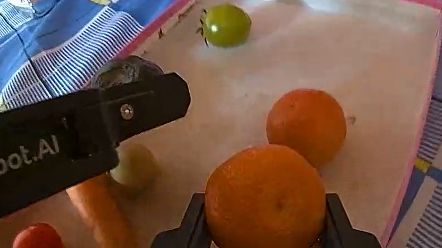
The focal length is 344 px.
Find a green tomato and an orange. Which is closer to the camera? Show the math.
Green tomato: pixel (226, 24), depth ≈ 22.3 cm
Orange: pixel (267, 203), depth ≈ 9.4 cm
Comparison: 9.4 < 22.3
Closer to the camera: orange
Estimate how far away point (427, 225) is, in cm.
14.3
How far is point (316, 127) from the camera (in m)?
0.150
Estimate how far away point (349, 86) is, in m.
0.200
